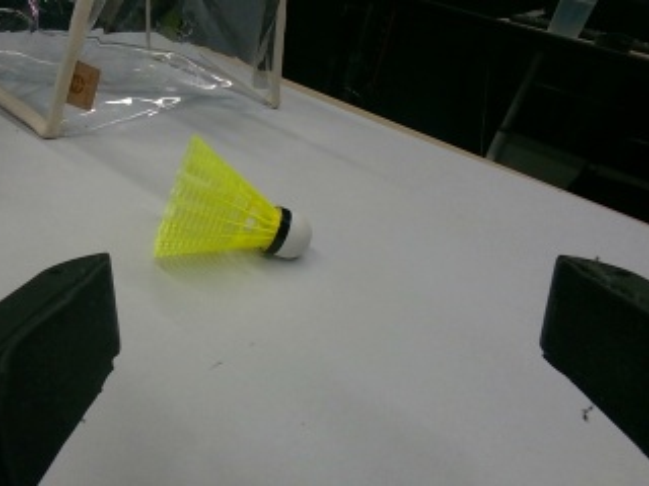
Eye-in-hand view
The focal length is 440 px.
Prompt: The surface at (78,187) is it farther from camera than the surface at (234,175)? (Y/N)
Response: Y

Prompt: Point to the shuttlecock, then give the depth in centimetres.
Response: (230,213), 22 cm

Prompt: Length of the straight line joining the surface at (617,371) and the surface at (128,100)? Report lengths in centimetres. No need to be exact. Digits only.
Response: 40

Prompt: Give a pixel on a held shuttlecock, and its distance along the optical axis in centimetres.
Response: not visible

